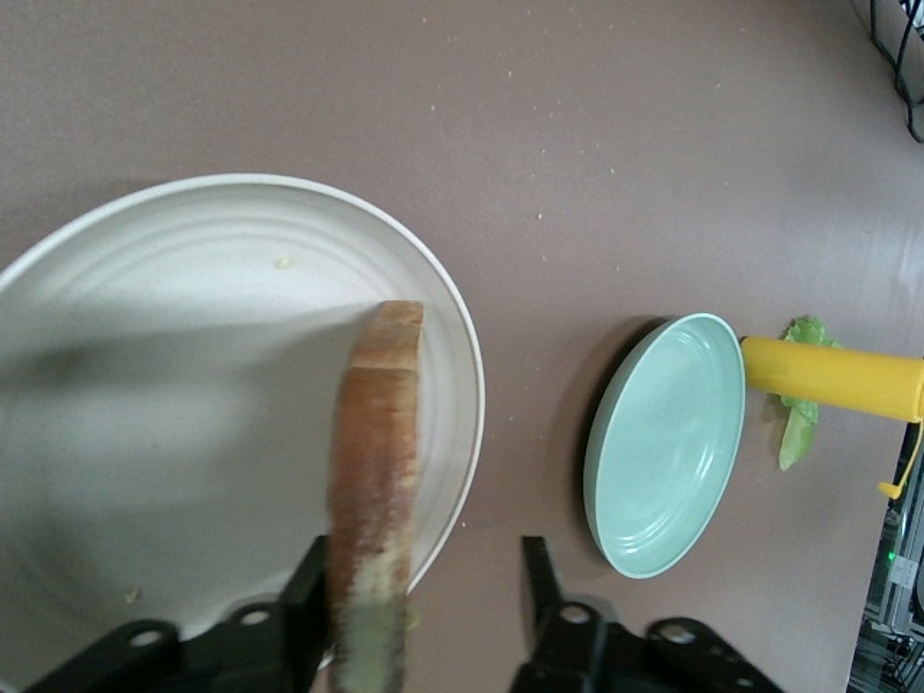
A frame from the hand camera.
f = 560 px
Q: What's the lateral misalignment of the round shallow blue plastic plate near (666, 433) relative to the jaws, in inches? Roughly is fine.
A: From here, 7 inches to the right.
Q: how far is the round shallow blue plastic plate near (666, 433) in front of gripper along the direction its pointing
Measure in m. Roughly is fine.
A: Approximately 0.27 metres.
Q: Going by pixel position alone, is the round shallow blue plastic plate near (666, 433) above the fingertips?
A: Yes.
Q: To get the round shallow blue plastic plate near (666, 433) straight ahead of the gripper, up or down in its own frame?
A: Move the gripper down.
